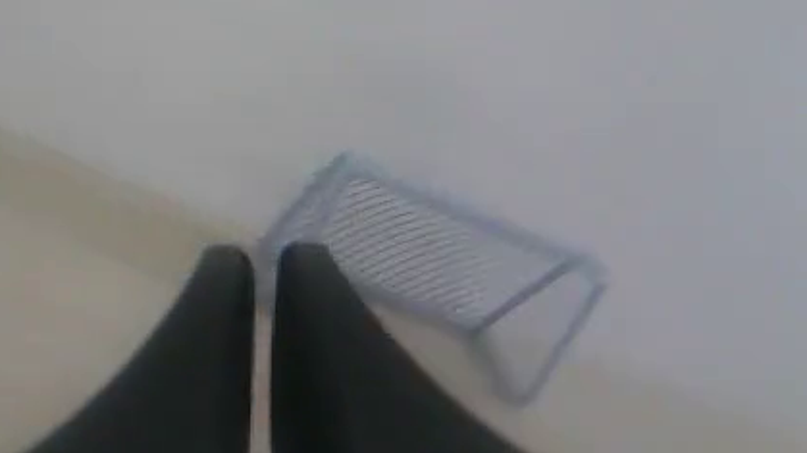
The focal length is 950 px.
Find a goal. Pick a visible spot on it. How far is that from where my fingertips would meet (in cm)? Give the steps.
Where the fingertips would meet: at (281, 358), depth ≈ 12.0 cm
Goal: at (447, 263), depth ≈ 74.1 cm
Ahead = object depth - fingertip depth = 74.1 - 12.0 = 62.1 cm
Right of the fingertips ≈ 13.9 cm
Down from the fingertips ≈ 9.1 cm
Straight-line distance = √(ahead² + right² + down²) = √(62.1² + 13.9² + 9.1²) = 64.3 cm
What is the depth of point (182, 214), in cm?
70.9
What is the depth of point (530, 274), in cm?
73.8
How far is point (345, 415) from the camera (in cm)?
7.6
